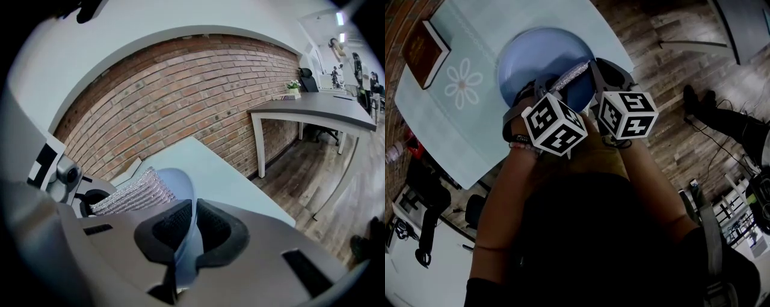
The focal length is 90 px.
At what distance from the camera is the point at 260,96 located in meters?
0.643

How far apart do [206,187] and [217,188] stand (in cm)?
2.2

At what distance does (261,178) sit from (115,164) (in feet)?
4.688

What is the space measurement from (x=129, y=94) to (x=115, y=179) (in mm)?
509

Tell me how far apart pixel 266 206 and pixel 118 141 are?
76.3 cm

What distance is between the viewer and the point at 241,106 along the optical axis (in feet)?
2.092

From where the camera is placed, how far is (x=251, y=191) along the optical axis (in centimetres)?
12.5

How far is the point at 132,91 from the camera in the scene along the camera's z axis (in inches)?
17.23

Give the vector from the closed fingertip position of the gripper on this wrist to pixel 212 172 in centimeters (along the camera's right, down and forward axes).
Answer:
(4.7, -0.9, 9.8)

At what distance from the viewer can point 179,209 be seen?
3.13 inches

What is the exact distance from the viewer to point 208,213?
0.078m

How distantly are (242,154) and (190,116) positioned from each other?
57.8 centimetres

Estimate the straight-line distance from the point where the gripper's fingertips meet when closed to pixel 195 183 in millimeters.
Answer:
94

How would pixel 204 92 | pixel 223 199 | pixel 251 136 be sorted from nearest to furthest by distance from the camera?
1. pixel 223 199
2. pixel 204 92
3. pixel 251 136

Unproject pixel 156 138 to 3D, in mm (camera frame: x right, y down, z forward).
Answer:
(-255, -104, 572)

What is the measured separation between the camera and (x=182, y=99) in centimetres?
53.2

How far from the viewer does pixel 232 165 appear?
797mm

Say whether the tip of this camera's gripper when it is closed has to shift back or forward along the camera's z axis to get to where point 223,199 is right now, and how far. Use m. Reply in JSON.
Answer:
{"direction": "forward", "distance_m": 0.031}

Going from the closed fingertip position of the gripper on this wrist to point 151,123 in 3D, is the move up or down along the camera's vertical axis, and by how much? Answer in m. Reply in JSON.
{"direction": "up", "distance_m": 0.246}

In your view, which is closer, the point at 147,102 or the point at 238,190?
the point at 238,190

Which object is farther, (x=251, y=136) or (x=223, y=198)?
(x=251, y=136)

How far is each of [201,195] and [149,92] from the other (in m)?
0.631

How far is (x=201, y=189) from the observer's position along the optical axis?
177mm

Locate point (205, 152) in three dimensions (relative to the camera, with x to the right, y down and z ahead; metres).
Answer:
(0.037, -0.004, 0.305)

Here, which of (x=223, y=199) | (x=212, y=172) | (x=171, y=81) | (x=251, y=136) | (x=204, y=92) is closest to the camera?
(x=223, y=199)

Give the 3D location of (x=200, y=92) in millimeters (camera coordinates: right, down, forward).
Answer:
(36, -415, 540)

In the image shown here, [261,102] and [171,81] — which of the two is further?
[261,102]
